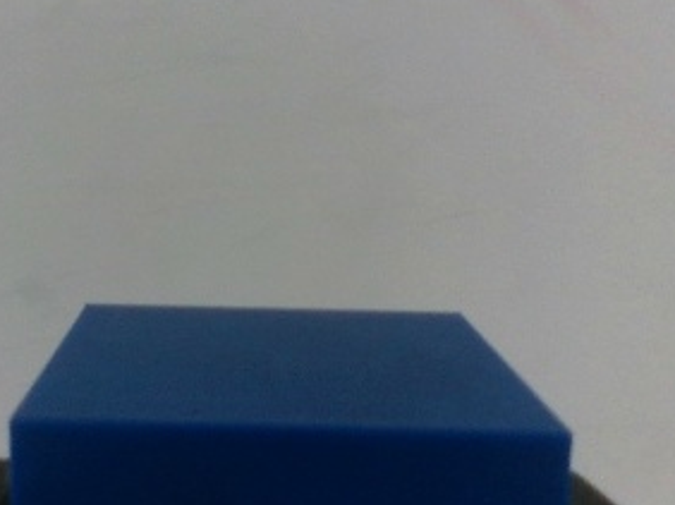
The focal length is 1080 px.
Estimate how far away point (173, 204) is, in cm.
27.4
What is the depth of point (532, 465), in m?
0.108
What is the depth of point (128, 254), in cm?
27.5
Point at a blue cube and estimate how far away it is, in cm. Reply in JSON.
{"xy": [293, 479], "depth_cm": 10.8}
